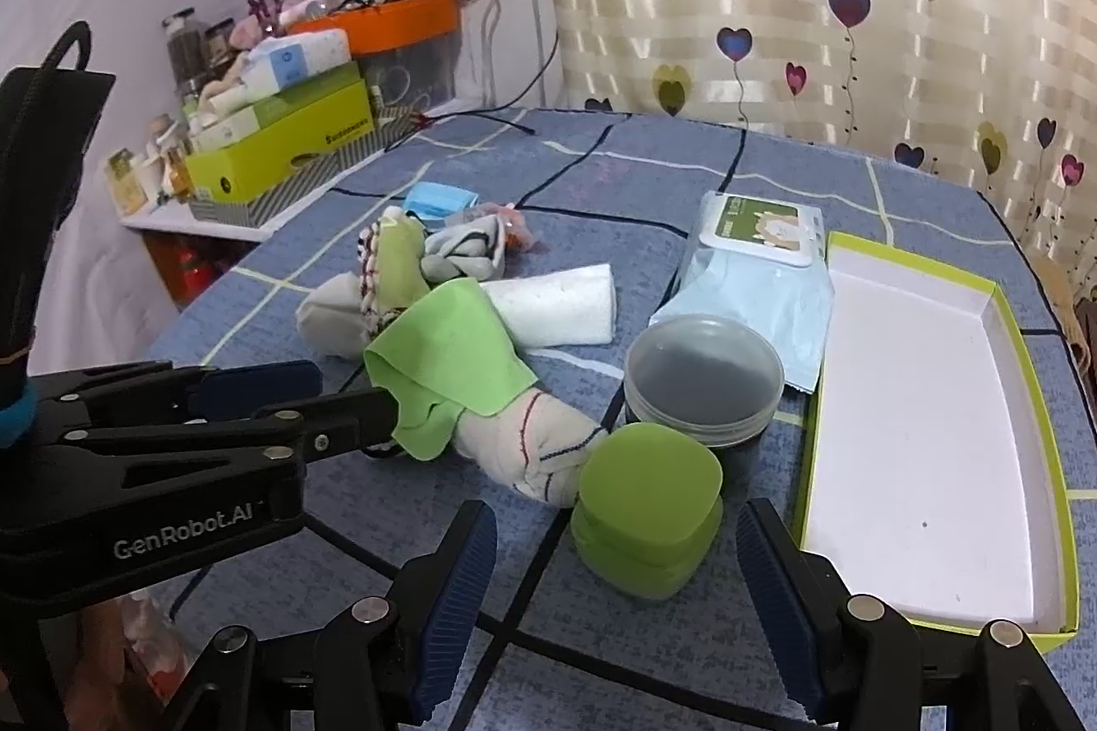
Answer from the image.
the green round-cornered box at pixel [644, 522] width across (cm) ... 5
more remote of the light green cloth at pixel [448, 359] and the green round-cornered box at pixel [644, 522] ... light green cloth
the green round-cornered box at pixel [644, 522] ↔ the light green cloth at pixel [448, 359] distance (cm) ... 13
